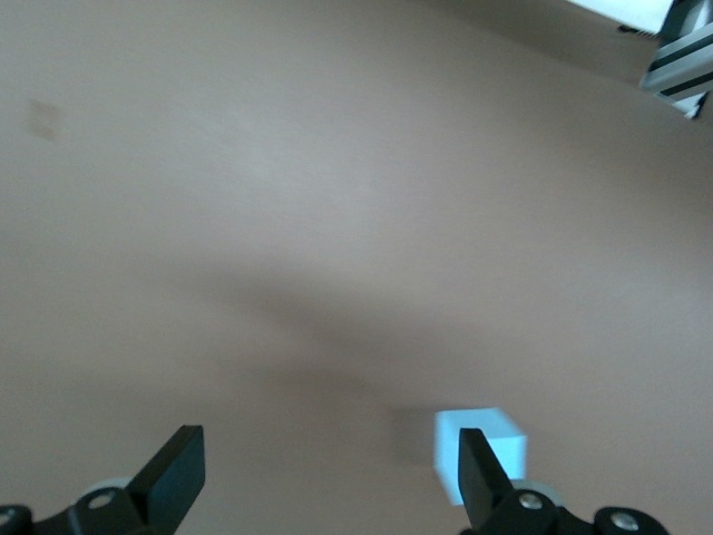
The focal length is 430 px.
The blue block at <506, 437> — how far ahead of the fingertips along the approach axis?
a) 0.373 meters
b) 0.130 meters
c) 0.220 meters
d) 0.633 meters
c
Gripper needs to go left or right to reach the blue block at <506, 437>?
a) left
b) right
b
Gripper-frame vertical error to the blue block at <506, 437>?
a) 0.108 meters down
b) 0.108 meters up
a
